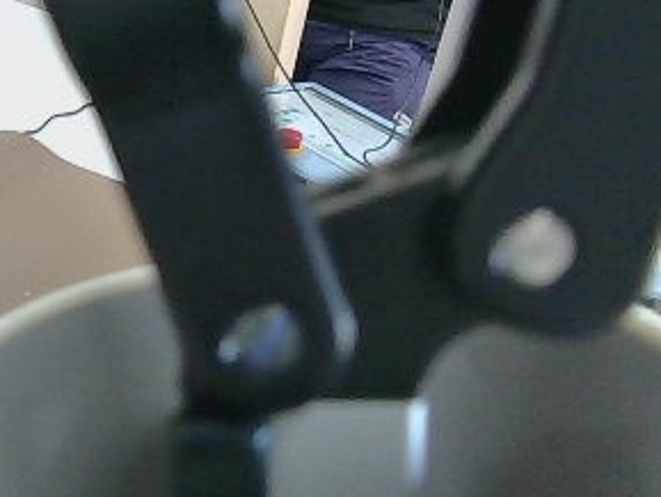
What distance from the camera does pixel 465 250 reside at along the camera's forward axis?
86 millimetres

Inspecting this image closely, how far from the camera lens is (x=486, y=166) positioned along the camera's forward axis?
3.32 inches

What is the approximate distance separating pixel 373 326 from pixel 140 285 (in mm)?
58

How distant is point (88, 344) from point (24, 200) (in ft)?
2.230

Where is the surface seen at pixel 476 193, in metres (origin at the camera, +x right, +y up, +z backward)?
(0.011, 0.004, -0.085)

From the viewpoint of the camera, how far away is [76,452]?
13.6cm

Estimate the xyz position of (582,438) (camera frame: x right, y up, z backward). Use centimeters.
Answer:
(3.1, -2.3, -13.6)

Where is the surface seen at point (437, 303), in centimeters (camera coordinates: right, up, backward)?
(0.9, -0.5, -9.0)

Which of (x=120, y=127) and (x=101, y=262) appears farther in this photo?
(x=101, y=262)

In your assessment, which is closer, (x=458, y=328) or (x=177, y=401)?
(x=458, y=328)

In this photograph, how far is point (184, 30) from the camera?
74 millimetres

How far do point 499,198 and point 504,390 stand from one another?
60 mm

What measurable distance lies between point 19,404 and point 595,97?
7.9 centimetres

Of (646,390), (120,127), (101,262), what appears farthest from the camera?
(101,262)

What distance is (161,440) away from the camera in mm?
145

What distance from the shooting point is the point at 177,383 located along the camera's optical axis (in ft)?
0.468

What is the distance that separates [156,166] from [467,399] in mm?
77

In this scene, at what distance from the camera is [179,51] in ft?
0.243

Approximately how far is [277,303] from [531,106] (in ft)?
0.080

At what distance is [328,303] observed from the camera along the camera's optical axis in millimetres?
83

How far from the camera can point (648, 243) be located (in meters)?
0.088

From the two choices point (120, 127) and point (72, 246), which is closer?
point (120, 127)

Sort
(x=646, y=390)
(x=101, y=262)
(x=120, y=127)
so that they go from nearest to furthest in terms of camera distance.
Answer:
(x=120, y=127), (x=646, y=390), (x=101, y=262)
